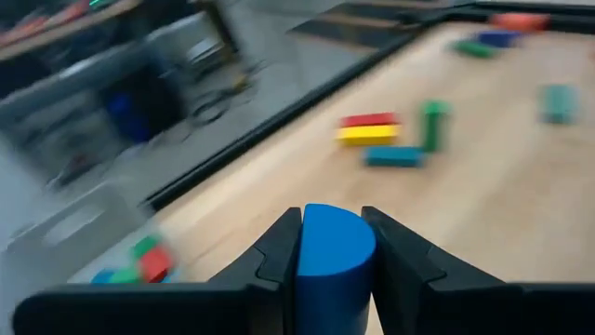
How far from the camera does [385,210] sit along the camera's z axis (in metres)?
0.34

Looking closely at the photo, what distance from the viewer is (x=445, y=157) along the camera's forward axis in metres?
0.38

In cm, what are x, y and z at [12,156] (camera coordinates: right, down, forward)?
(-227.8, -10.9, 236.3)

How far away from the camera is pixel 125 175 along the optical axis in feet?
6.78

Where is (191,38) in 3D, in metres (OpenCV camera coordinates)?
(-1.075, -1.313, 2.982)

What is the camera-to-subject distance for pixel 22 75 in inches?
79.21

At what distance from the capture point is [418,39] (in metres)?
0.63

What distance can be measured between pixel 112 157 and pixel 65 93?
54.3 cm

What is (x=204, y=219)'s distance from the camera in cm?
38.9

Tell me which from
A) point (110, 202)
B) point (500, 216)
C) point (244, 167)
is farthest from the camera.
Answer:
point (244, 167)

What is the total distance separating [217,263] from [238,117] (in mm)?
2050

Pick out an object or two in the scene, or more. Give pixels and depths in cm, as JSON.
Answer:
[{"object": "blue round-topped block", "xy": [335, 250], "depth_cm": 8.0}]

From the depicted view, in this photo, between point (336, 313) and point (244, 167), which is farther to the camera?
point (244, 167)

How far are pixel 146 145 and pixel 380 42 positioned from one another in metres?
2.18

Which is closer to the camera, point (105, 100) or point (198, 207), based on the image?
point (198, 207)

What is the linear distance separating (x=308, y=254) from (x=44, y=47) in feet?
9.04

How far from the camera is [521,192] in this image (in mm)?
318

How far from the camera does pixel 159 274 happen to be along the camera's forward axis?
1.038 feet
